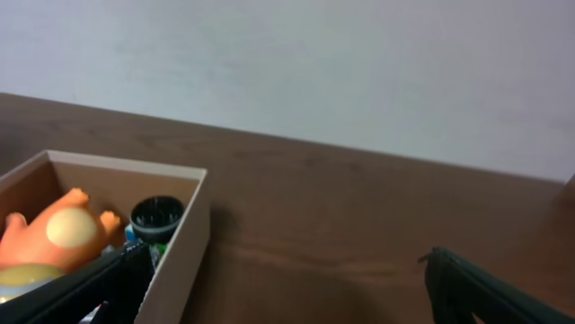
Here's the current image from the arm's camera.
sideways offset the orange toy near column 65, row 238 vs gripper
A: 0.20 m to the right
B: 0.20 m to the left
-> B
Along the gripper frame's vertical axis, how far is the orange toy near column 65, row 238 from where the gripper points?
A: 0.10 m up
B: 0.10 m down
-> B
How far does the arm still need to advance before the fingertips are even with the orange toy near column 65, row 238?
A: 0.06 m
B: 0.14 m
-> B
